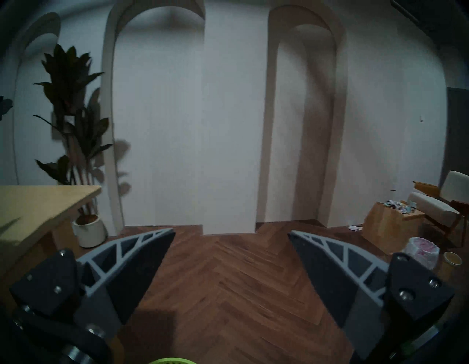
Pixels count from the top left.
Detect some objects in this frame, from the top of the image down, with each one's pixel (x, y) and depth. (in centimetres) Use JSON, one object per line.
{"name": "potted plant", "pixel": [81, 131], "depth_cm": 117.0}
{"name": "wooden side table", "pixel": [390, 230], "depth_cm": 129.7}
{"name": "white plant pot", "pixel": [92, 234], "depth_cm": 128.5}

